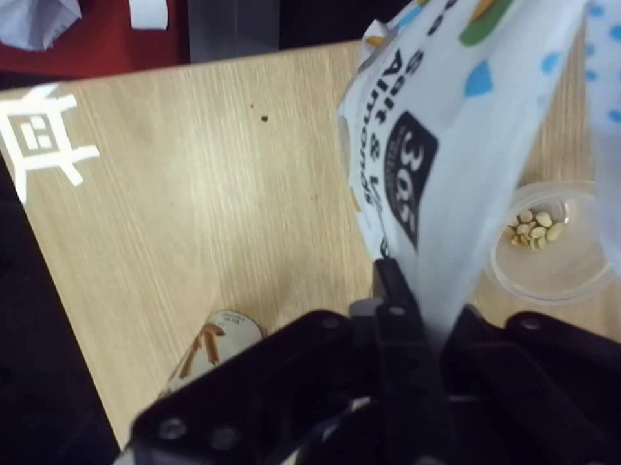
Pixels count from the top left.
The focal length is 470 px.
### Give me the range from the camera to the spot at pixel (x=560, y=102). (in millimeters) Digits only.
356

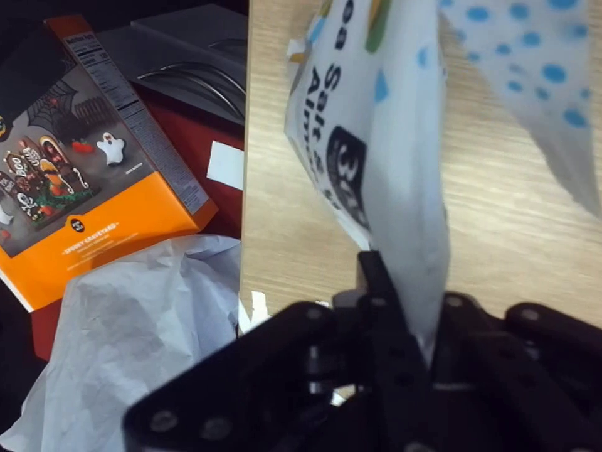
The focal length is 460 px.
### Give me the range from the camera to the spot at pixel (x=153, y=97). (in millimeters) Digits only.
507

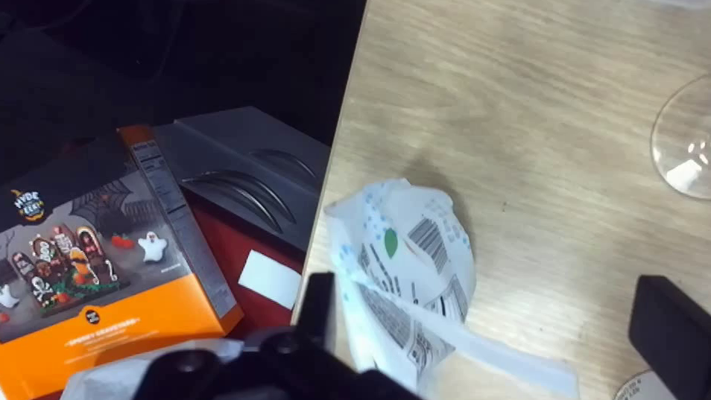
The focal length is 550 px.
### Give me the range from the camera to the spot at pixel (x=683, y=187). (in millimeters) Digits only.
337

